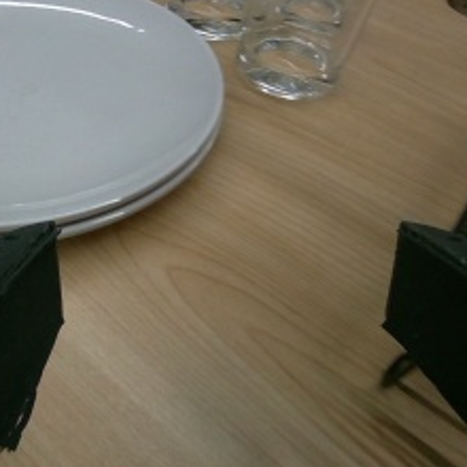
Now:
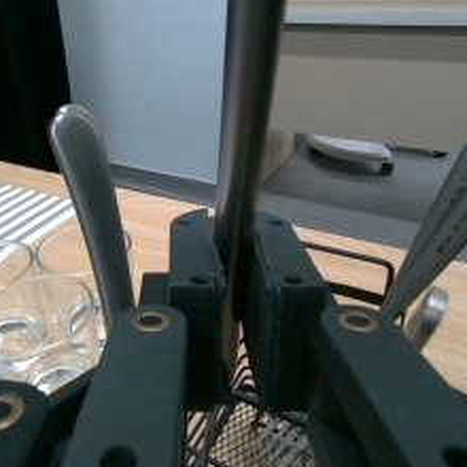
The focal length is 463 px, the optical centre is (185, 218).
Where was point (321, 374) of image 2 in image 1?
on the gripper
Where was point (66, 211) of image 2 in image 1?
out of view
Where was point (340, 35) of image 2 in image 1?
out of view
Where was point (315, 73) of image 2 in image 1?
out of view
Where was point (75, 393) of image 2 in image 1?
on the gripper
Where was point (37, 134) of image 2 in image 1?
out of view
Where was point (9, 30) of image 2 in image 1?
out of view
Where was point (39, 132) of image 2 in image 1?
out of view
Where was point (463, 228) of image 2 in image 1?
out of view
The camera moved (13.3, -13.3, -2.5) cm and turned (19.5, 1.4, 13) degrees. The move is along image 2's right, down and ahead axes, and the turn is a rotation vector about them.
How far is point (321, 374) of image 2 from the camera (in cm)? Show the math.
In image 1: it moves with the camera, so can't triangulate
Estimated depth ≈ 7.3 cm
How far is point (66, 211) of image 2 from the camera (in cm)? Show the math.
In image 1: out of view, so can't triangulate
Estimated depth ≈ 58.1 cm
